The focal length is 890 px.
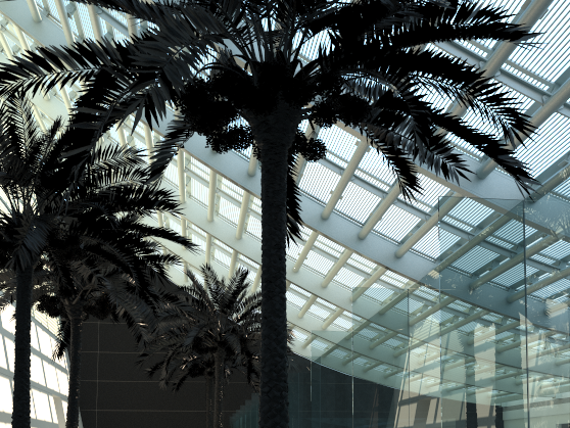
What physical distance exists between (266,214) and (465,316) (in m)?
3.81

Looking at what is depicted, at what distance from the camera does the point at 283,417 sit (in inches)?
313

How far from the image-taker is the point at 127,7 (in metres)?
8.62

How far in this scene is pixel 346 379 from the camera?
1043 centimetres

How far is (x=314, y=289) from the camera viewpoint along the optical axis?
86.6 ft

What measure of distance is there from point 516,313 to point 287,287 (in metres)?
24.0

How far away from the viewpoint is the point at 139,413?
1466 inches

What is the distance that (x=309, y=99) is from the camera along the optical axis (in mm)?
8900

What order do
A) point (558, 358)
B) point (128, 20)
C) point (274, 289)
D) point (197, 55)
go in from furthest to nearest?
point (128, 20) > point (274, 289) > point (197, 55) > point (558, 358)

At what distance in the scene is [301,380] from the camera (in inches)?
520

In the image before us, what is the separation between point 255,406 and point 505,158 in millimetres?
13917

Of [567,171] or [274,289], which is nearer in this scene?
[567,171]

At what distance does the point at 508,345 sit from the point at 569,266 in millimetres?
705

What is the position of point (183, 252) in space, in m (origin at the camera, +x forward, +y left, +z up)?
(32.49, 3.62, -1.43)

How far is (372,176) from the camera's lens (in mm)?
17917

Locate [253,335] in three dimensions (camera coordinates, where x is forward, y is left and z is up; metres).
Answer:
(27.12, 0.96, -3.70)

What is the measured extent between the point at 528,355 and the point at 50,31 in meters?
18.1

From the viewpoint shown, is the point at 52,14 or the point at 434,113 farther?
the point at 52,14

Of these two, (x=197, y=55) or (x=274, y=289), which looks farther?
(x=274, y=289)

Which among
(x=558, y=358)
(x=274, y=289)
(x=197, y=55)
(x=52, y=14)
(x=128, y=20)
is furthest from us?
(x=52, y=14)

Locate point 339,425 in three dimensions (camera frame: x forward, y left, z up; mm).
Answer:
(10279, -636, -2484)

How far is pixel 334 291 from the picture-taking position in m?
26.5

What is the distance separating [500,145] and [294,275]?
17.8 metres
